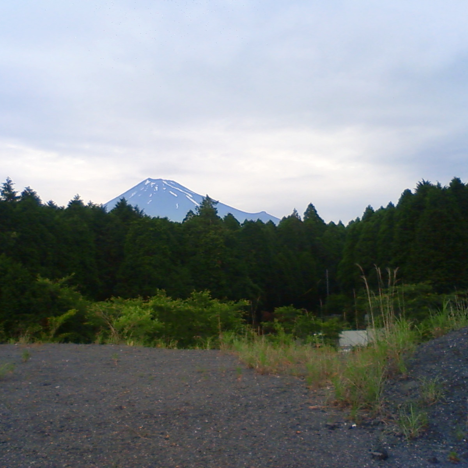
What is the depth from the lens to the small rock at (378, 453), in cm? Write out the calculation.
Edge pixels: (369, 452), (387, 453)
Actual size parallel to the image plane: about 14.0 cm
Apparent size = sqrt((387 - 369)^2 + (453 - 452)^2) = 18 px
Focal length: about 480 px
Distance from the camera = focal length * actual size / apparent size = 480 * 14.0 / 18 = 373.3 cm
